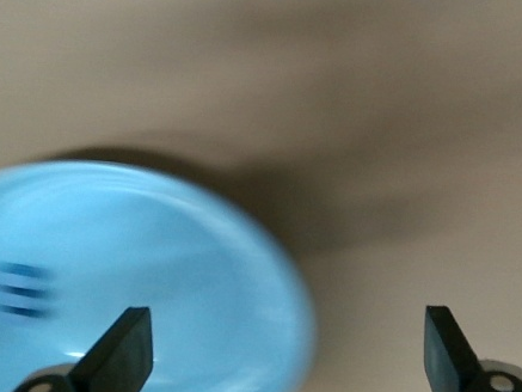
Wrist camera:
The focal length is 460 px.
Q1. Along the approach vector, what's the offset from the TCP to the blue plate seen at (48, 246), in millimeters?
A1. The blue plate seen at (48, 246) lies ahead of the gripper tips, along the gripper axis, by 74 mm.

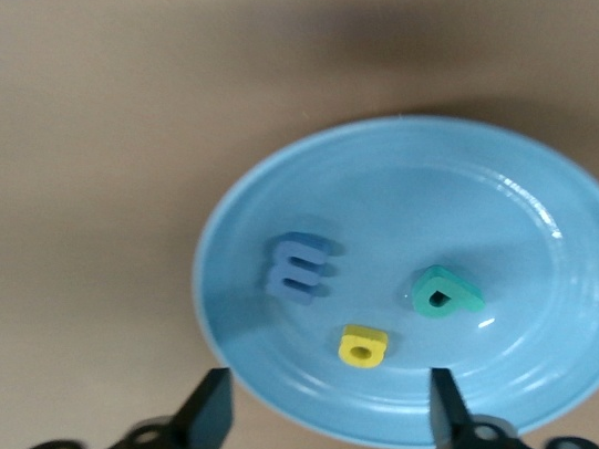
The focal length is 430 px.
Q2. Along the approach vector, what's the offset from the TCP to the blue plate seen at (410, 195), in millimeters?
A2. The blue plate seen at (410, 195) lies ahead of the gripper tips, along the gripper axis, by 24 mm.

